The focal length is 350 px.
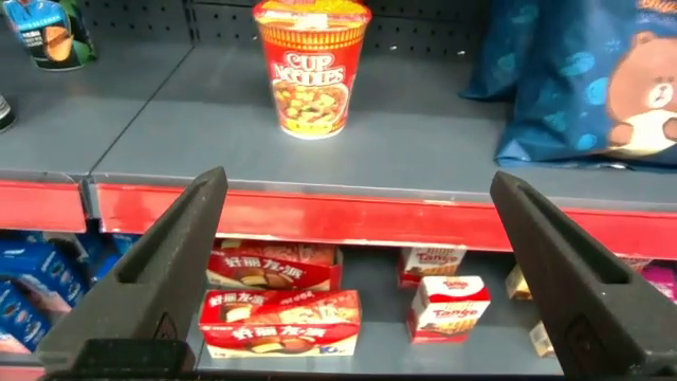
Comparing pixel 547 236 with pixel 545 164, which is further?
pixel 545 164

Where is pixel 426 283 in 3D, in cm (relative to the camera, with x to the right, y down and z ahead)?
(14.3, 15.0, 54.9)

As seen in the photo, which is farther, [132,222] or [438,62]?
[438,62]

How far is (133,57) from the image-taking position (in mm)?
444

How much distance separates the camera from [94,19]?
0.480 metres

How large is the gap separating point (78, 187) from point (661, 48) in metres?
0.465

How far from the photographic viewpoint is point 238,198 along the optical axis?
275mm

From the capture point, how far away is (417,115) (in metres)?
0.367

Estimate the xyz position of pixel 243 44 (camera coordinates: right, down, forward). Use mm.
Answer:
(-132, -204, 485)

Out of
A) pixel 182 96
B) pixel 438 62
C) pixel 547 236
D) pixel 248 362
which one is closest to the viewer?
pixel 547 236

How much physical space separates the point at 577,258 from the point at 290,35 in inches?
9.20

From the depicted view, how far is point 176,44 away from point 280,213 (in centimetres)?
34.6

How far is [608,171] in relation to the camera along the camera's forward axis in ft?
0.995

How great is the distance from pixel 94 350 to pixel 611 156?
369 mm

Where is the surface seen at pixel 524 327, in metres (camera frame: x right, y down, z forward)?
(0.349, 0.258, 0.638)

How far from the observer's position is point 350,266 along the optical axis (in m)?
0.701

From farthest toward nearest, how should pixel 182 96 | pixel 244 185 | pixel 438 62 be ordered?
pixel 438 62, pixel 182 96, pixel 244 185

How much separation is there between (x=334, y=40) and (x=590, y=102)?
8.10 inches

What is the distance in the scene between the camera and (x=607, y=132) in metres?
0.273

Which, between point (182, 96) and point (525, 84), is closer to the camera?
point (525, 84)

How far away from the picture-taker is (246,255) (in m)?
0.610

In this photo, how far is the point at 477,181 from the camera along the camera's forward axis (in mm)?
288

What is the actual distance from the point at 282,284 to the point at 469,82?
44.8 cm
